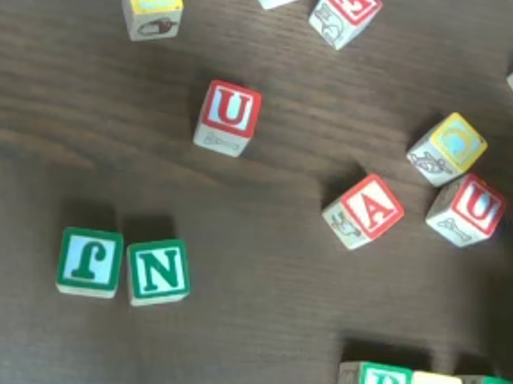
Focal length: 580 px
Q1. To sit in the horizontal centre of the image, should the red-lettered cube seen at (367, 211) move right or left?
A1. left

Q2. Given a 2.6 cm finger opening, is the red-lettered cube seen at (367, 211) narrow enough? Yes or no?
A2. no

